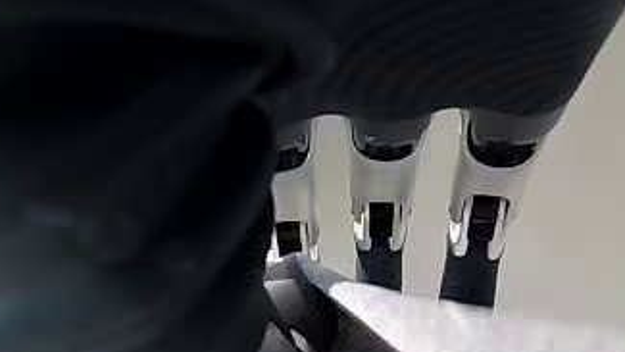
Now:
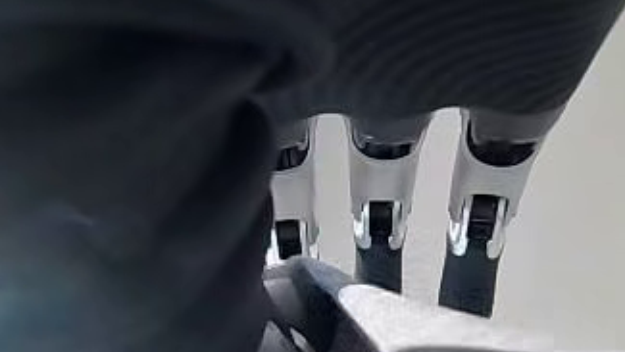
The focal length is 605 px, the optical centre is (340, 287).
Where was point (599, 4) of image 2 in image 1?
on the gripper
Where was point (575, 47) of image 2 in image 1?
on the gripper
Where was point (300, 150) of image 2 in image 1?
on the gripper
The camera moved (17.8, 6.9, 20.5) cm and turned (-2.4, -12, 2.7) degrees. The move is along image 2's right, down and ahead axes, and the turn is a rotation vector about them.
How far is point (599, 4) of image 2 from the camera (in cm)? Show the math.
Same point in image 1: it moves with the camera, so can't triangulate
Estimated depth ≈ 7.5 cm
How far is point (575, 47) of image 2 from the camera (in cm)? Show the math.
Same point in image 1: it moves with the camera, so can't triangulate
Estimated depth ≈ 8.3 cm
